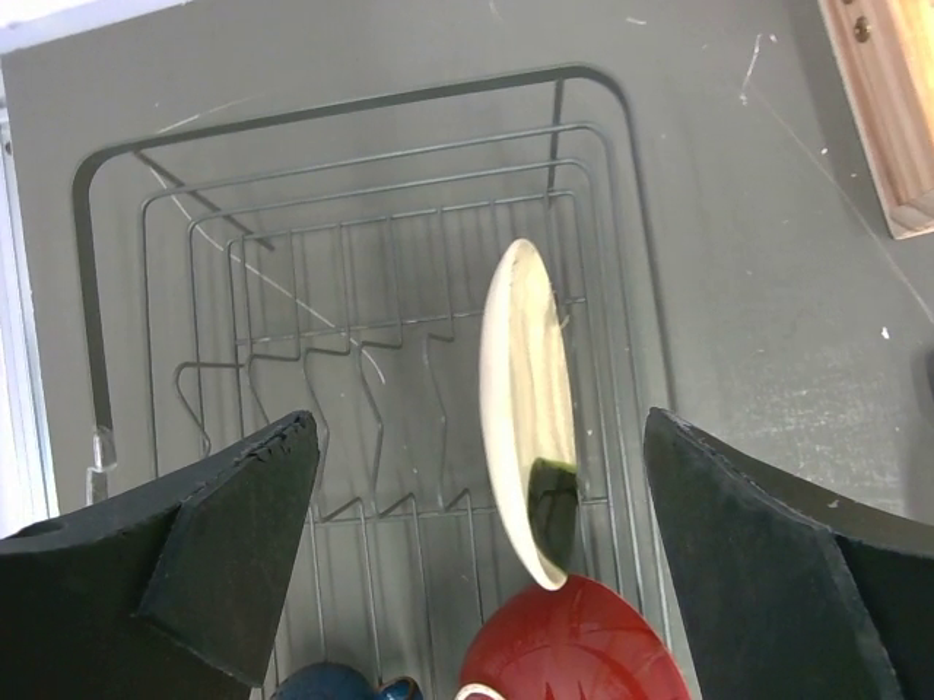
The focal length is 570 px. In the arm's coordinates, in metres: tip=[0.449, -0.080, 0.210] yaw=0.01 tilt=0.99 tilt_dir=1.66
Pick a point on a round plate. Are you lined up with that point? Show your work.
Round plate: at (514, 436)
Spot straight below the gripper: (494, 422)
Gap right in the picture ≈ 0.006 m
Gap up in the picture ≈ -0.005 m
Picture right, in the arm's axes = (cos(yaw), sin(yaw)) = (cos(0.01), sin(0.01)) = (1.000, 0.010)
Picture up, in the arm's axes = (-sin(yaw), cos(yaw)) = (-0.010, 1.000)
Move = gap right × picture right + gap up × picture up = 0.006 × (1.000, 0.010) + (-0.005) × (-0.010, 1.000) = (0.006, -0.005) m
Target = tip + move = (0.449, -0.080) + (0.006, -0.005) = (0.455, -0.085) m
Distance to move = √(0.006² + (-0.005)²) = 0.008 m
Lined up (within 0.02 m)? 0.008 < 0.02, so yes
